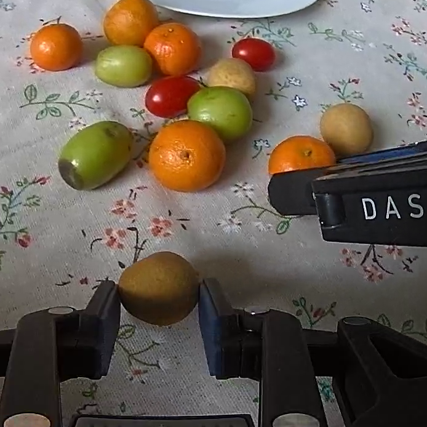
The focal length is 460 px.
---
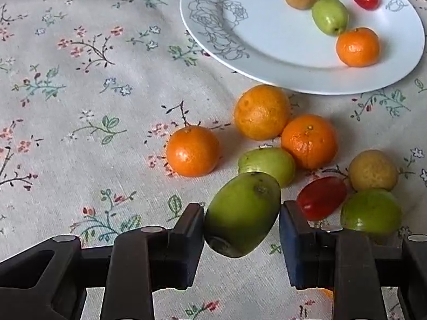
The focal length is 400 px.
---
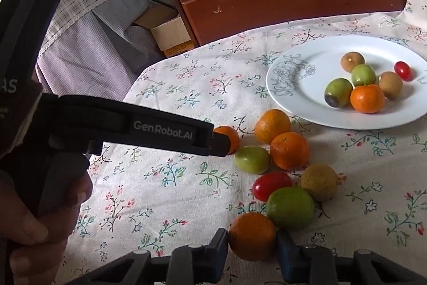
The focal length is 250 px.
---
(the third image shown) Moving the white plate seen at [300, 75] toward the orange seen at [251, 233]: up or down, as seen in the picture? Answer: down
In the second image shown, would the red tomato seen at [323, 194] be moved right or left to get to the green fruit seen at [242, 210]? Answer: left
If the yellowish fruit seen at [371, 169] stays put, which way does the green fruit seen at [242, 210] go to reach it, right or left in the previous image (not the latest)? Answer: right
